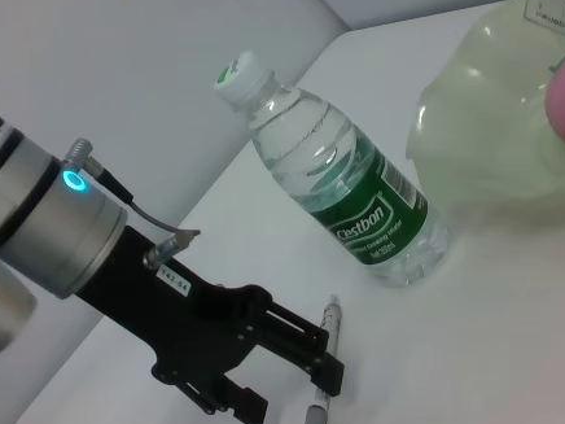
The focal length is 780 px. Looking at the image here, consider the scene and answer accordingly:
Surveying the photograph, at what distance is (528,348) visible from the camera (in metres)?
0.401

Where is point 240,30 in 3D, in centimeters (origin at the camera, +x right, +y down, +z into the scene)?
(-5.0, -21.5, 91.8)

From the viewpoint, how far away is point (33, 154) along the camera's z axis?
0.391 m

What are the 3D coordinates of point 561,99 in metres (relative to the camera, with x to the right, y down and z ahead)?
(0.153, -0.062, 0.434)

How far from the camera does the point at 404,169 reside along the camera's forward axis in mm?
612

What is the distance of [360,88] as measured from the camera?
78.8 centimetres

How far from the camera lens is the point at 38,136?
0.860 metres

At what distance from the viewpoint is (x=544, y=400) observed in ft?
1.225

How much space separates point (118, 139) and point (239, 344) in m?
0.505

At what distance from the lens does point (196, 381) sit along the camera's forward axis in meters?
0.455

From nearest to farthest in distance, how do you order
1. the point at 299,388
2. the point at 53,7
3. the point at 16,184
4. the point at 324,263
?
1. the point at 16,184
2. the point at 299,388
3. the point at 324,263
4. the point at 53,7

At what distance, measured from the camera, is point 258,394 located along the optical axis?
0.509 meters

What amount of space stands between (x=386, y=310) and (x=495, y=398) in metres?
0.121

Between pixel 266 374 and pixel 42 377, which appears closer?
pixel 266 374

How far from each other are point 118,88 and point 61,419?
0.358 meters

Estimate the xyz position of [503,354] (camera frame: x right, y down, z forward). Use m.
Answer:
(0.113, 0.073, 0.410)

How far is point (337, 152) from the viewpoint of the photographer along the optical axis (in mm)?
461

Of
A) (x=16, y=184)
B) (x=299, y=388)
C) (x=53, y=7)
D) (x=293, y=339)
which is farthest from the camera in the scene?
(x=53, y=7)

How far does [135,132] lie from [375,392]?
0.527 m

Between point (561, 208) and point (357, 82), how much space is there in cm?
38.8

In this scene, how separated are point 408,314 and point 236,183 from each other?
404 millimetres

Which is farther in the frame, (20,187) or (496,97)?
(496,97)

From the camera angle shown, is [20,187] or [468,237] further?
[468,237]
